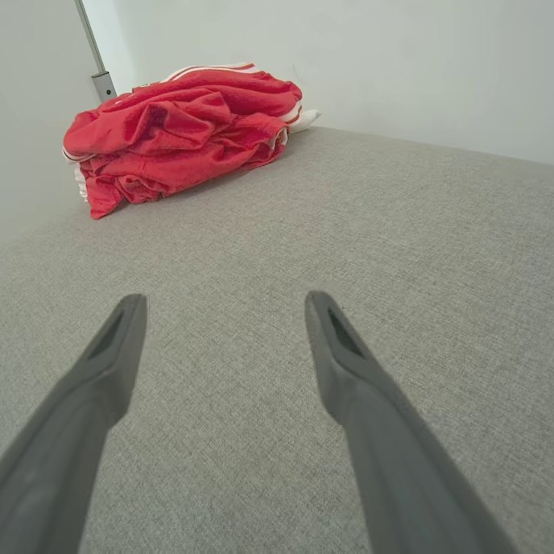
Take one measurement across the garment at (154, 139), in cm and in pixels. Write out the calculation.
Actual size ≈ 25.6 cm
Opposite edges: (73, 166), (301, 92)
Size in the image = √((301 - 73)² + (166 - 92)²) = 240 px
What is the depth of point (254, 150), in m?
0.399
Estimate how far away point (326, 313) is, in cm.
10.1
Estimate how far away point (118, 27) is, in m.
1.003
